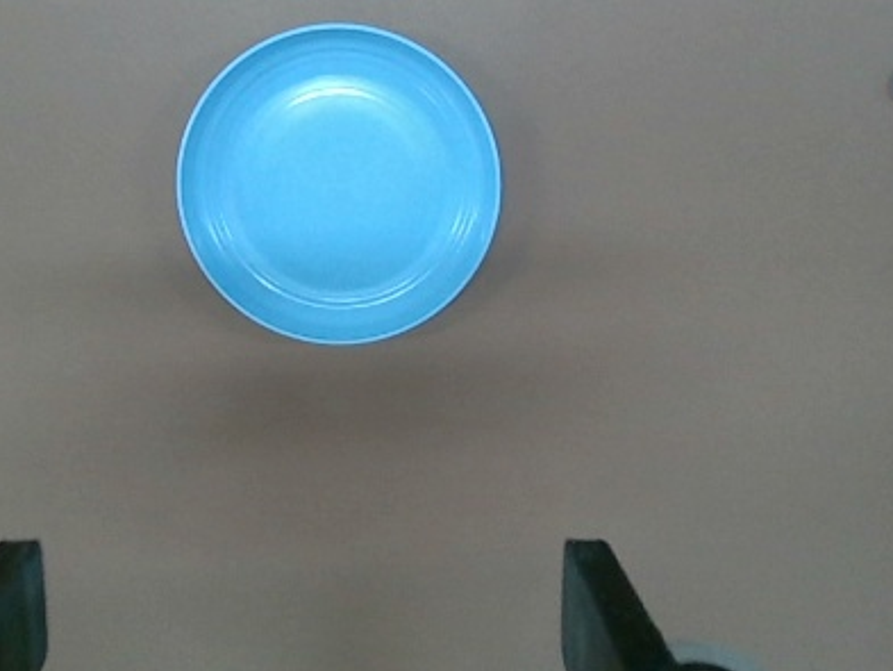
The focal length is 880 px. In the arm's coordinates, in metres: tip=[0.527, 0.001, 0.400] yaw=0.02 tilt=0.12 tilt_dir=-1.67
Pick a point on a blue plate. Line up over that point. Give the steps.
Blue plate: at (337, 185)
Where the gripper would land: (353, 192)
Gap right in the image ≈ -0.010 m
Gap up in the image ≈ 0.004 m
Image right, in the arm's axes = (cos(yaw), sin(yaw)) = (cos(0.02), sin(0.02)) = (1.000, 0.020)
Image up, in the arm's axes = (-sin(yaw), cos(yaw)) = (-0.020, 1.000)
Move = gap right · image right + gap up · image up = -0.010 · (1.000, 0.020) + 0.004 · (-0.020, 1.000) = (-0.010, 0.004) m
Goal = tip + move = (0.527, 0.001) + (-0.010, 0.004) = (0.517, 0.005) m
Length of the move = √((-0.010)² + 0.004²) = 0.011 m
Lined up before moving (within 0.02 m)? 0.011 < 0.02, so yes
